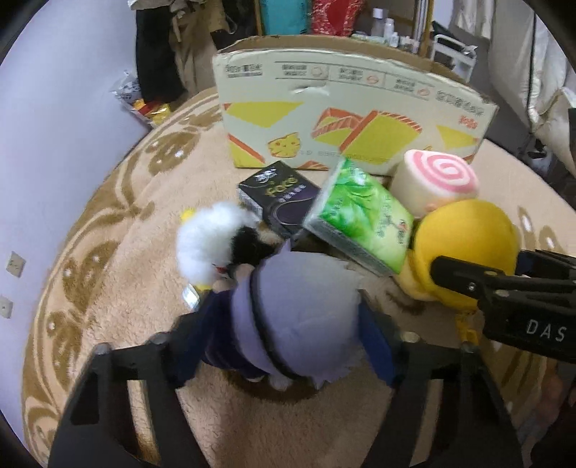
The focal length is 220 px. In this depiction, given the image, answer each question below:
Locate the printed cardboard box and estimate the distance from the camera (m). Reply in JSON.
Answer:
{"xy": [345, 119], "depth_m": 0.150}

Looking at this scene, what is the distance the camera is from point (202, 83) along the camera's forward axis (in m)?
0.765

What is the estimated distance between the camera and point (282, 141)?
0.574 feet

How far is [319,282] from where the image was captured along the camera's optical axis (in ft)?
0.315

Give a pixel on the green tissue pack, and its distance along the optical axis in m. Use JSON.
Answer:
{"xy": [363, 223], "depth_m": 0.129}

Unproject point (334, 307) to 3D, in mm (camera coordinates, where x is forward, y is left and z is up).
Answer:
(90, -21, -31)

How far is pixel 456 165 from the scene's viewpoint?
14.1 centimetres

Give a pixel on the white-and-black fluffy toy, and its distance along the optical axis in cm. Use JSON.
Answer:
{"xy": [216, 248], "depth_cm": 11.4}

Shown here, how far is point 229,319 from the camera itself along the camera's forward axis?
99mm

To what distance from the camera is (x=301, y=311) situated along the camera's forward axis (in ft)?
0.290

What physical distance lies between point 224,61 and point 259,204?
109 millimetres

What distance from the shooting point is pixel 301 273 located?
99mm

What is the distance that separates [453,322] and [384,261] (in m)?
0.088

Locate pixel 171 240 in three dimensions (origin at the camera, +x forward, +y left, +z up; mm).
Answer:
(174, 97, -5)

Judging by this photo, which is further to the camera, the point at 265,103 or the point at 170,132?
the point at 170,132

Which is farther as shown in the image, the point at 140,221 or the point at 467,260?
the point at 140,221

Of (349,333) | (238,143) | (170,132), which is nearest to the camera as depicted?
(349,333)

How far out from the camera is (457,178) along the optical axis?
133 mm

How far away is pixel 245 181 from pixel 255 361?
0.426 feet

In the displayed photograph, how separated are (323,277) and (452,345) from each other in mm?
135
